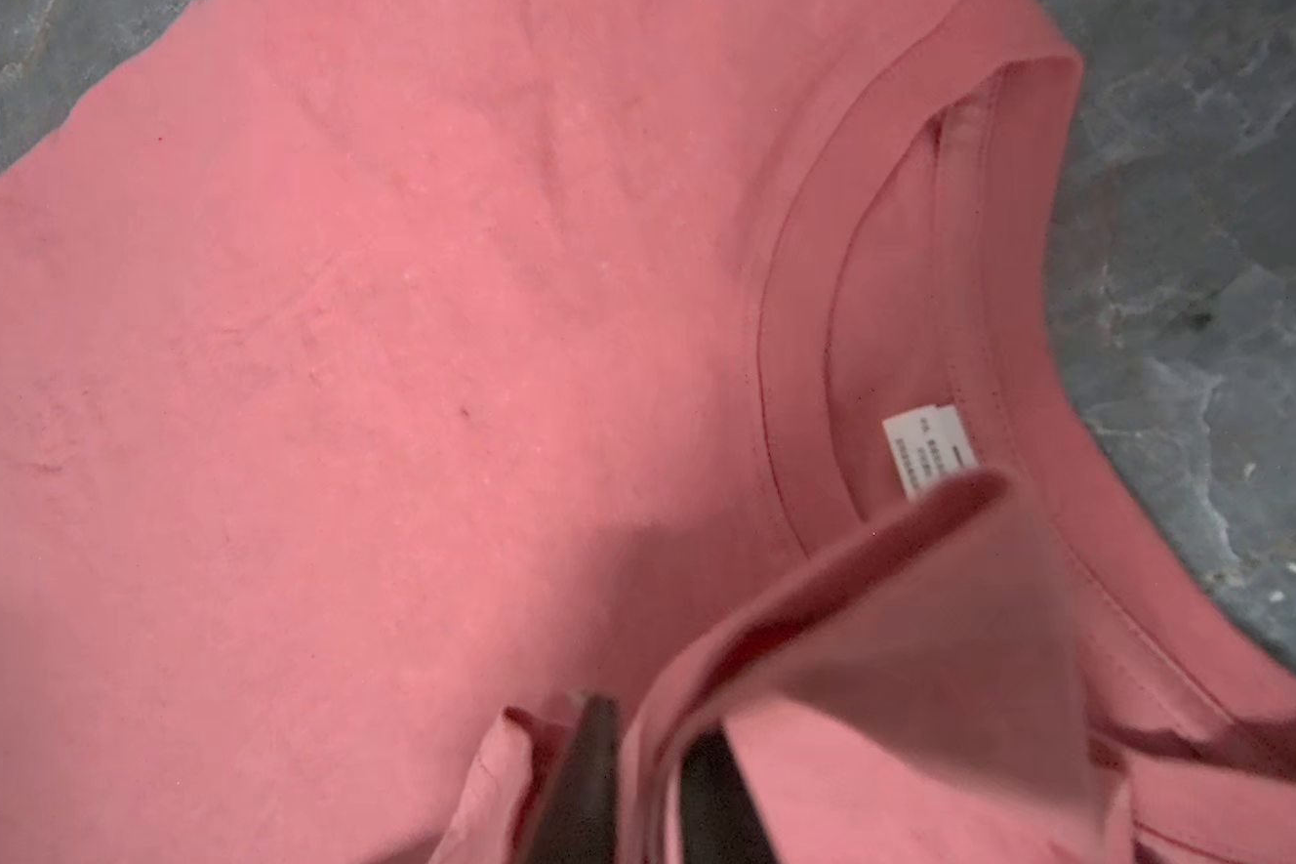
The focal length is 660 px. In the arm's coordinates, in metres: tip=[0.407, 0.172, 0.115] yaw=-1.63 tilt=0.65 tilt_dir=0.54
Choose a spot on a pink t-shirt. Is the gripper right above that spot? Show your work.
Pink t-shirt: at (387, 383)
Where the gripper would land: (786, 556)
Offset right in the image ≈ -0.148 m
Offset up in the image ≈ 0.048 m
Image right, in the arm's axes = (cos(yaw), sin(yaw)) = (cos(-1.63), sin(-1.63)) = (-0.059, -0.998)
Image up, in the arm's axes = (-sin(yaw), cos(yaw)) = (0.998, -0.059)
Move = offset right × image right + offset up × image up = -0.148 × (-0.059, -0.998) + 0.048 × (0.998, -0.059) = (0.057, 0.145) m
New position = tip + move = (0.407, 0.172) + (0.057, 0.145) = (0.464, 0.317) m
Length of the move = √(0.057² + 0.145²) = 0.156 m
Lined up (within 0.02 m)? 0.156 ≥ 0.02, so no
